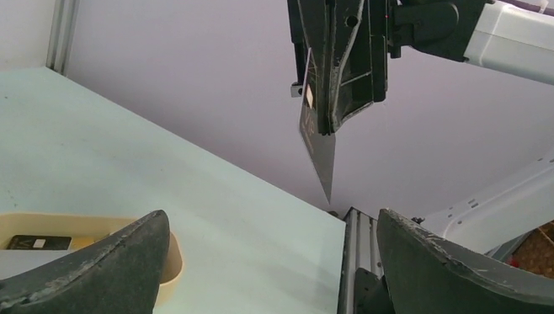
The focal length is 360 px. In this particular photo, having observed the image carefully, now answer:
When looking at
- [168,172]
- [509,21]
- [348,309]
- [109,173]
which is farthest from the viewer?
[168,172]

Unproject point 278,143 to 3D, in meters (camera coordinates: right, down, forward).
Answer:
(0.002, -0.028, 0.772)

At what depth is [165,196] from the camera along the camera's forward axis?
0.55 meters

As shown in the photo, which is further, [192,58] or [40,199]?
[192,58]

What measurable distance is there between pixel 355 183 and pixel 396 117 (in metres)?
0.16

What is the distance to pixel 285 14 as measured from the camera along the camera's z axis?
68.6cm

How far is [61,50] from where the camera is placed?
784 mm

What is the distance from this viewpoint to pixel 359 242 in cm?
66.8

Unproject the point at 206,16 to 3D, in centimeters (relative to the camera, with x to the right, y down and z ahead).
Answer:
(-13.7, -27.3, 71.6)

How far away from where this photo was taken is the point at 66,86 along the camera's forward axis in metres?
0.72

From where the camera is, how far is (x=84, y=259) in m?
0.09

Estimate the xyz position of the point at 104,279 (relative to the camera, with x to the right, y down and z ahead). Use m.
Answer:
(-0.044, 0.032, 0.091)

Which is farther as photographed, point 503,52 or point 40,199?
point 40,199

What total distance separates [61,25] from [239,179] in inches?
19.64

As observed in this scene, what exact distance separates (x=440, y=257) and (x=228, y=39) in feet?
2.28

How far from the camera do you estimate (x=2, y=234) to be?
0.35 metres

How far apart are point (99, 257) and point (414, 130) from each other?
695mm

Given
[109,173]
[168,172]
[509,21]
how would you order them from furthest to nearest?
[168,172], [109,173], [509,21]

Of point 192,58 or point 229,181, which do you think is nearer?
point 229,181

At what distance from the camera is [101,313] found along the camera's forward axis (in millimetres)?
89

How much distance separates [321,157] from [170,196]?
14.92 inches

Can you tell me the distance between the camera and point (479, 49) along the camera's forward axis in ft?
1.08

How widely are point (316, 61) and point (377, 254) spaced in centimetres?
50.7
